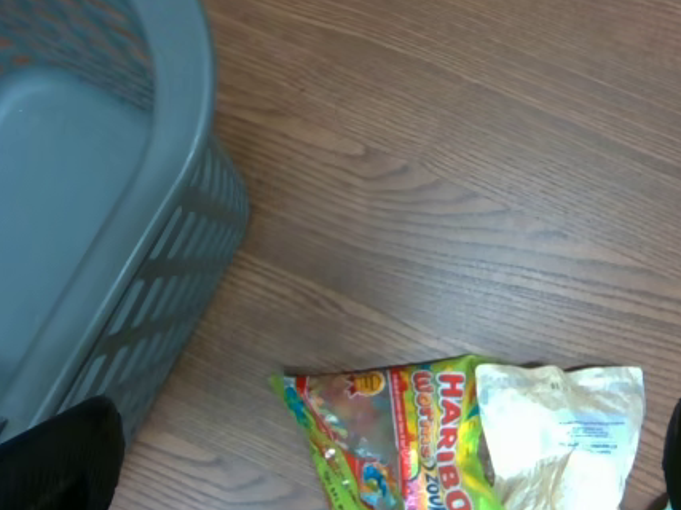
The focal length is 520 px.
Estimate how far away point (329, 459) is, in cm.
39.9
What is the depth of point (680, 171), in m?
0.445
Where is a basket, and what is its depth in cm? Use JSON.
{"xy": [61, 201], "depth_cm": 42.4}
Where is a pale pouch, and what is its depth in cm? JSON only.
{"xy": [562, 418], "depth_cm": 38.2}
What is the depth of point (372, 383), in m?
0.404
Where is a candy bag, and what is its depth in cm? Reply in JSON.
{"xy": [391, 424], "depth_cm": 38.9}
